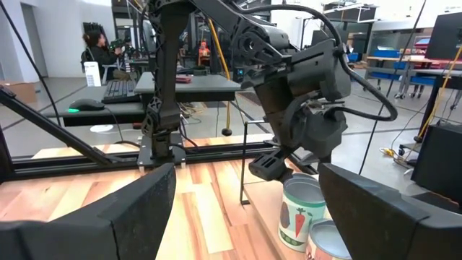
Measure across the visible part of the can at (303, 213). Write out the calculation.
Real size ≈ 5.9 cm
Endpoints: (280, 211), (323, 216)
Apparent size = √((323 - 280)² + (216 - 211)²) = 43 px
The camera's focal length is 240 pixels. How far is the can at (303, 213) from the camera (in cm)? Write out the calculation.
Distance from the camera = focal length × real size / apparent size = 240 × 5.9 / 43 = 32.9 cm
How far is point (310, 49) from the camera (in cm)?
31.3
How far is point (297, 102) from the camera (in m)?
0.332
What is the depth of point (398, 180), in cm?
213.8
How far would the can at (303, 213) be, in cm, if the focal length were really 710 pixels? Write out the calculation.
Distance from the camera = focal length × real size / apparent size = 710 × 5.9 / 43 = 97.4 cm
